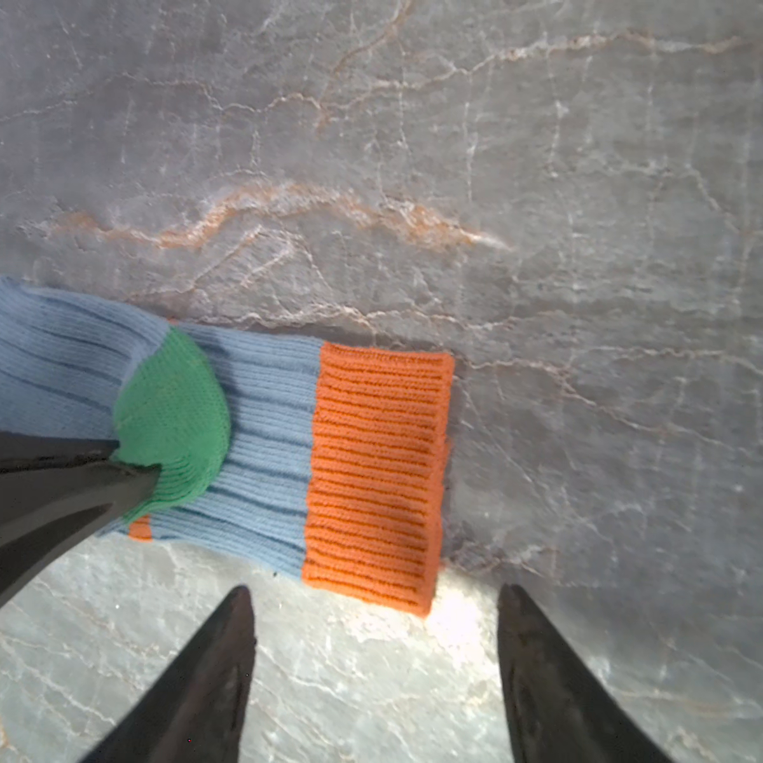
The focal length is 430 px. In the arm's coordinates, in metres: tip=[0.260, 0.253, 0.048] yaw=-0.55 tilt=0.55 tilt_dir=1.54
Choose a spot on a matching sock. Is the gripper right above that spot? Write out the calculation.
Matching sock: at (290, 433)
Where the gripper would land: (404, 560)
Error right in the image ~ -0.038 m
Error up in the image ~ 0.032 m
Image right, in the arm's axes = (cos(yaw), sin(yaw)) = (cos(-0.55), sin(-0.55)) = (0.853, -0.523)
Image up, in the arm's axes = (-sin(yaw), cos(yaw)) = (0.523, 0.853)
Move = error right * image right + error up * image up = -0.038 * (0.853, -0.523) + 0.032 * (0.523, 0.853) = (-0.016, 0.047) m
New position = tip + move = (0.260, 0.253) + (-0.016, 0.047) = (0.244, 0.300) m
Length of the move = sqrt((-0.016)**2 + 0.047**2) = 0.050 m
Lined up (within 0.02 m)? 0.050 >= 0.02, so no
